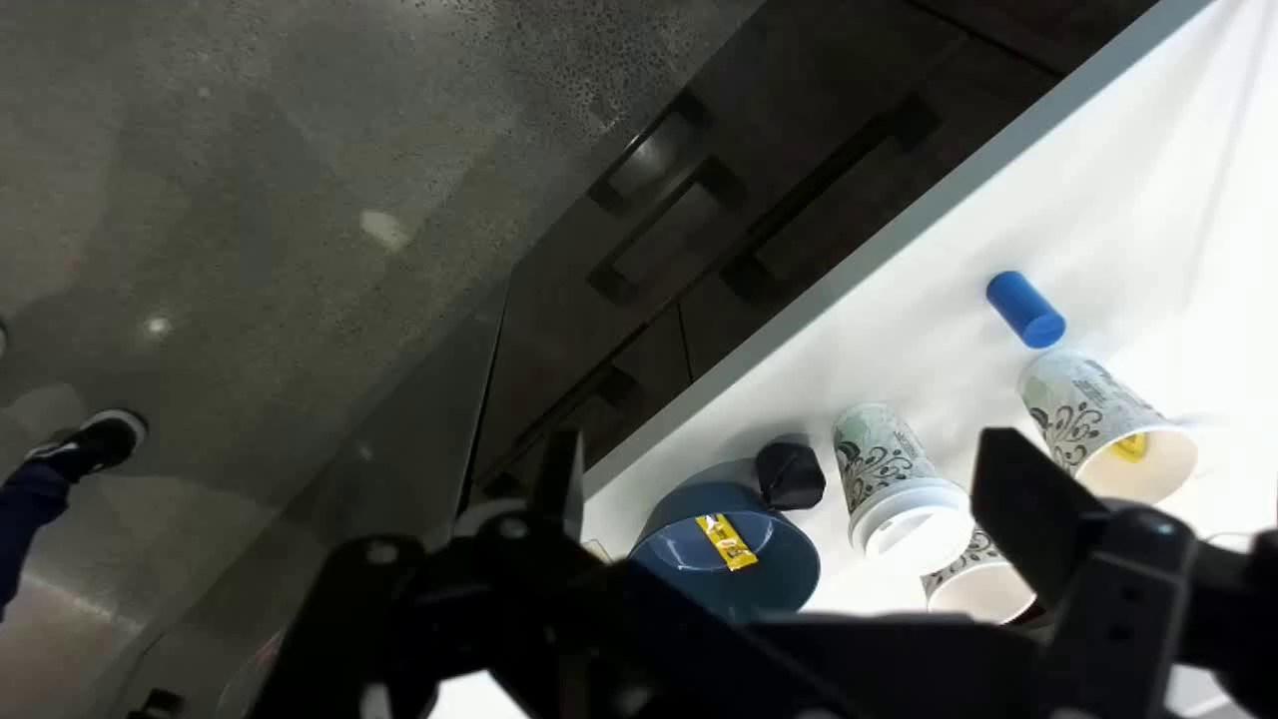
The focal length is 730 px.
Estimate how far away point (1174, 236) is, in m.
0.529
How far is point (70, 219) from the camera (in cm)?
140.9
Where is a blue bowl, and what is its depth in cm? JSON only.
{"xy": [770, 587], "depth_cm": 67.8}
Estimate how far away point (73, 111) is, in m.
1.294
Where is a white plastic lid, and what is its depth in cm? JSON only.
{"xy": [912, 525], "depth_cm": 51.3}
